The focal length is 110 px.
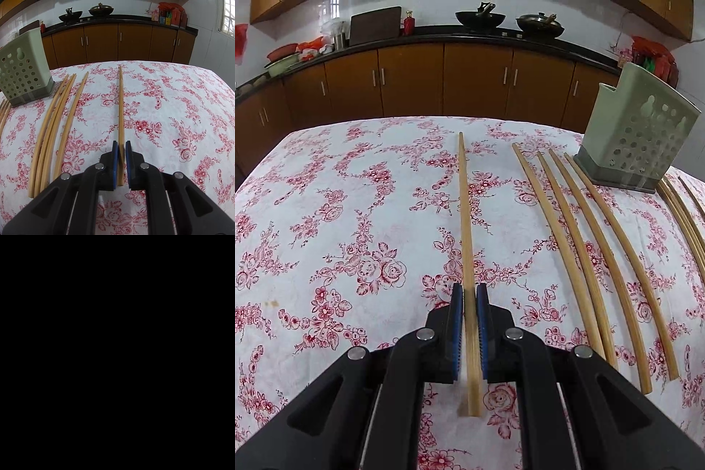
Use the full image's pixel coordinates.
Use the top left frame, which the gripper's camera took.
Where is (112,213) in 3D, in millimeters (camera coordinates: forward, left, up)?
(81, 6, -97)

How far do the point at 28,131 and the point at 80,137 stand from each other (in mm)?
102

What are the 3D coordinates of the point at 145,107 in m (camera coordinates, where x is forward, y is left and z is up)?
(0.176, -0.046, 0.016)

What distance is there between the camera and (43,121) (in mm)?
157

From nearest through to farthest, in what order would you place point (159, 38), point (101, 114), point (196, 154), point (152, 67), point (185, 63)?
point (196, 154) → point (101, 114) → point (152, 67) → point (159, 38) → point (185, 63)

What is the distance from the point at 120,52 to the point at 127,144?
1.364m

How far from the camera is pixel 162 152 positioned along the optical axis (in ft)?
0.412

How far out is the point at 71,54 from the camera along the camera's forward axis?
1.084 meters

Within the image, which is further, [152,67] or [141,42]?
[141,42]

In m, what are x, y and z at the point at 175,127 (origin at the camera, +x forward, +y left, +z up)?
(0.150, -0.087, -0.015)

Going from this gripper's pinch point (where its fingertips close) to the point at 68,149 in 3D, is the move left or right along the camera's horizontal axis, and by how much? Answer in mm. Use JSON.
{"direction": "left", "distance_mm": 68}

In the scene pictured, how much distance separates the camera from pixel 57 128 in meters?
0.147

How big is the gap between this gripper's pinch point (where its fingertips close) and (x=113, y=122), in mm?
43

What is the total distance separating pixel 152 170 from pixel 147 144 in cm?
6.4

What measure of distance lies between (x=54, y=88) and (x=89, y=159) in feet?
0.610

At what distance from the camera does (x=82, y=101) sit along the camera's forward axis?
0.612ft

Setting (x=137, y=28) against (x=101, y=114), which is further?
(x=137, y=28)

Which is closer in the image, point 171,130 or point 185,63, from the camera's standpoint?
point 171,130

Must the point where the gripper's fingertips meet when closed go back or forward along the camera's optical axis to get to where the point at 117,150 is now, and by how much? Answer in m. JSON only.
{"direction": "back", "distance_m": 0.024}

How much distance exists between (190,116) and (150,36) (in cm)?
137.1

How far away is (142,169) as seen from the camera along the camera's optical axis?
0.239 ft

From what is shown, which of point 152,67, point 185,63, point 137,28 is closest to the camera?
point 152,67

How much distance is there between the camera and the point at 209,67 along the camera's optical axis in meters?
1.003

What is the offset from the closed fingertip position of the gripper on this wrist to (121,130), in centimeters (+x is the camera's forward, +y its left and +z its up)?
(1.7, 0.1, 2.1)

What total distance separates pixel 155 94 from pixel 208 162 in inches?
6.02

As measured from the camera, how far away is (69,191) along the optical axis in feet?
0.184

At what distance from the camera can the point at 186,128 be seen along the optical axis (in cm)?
14.7
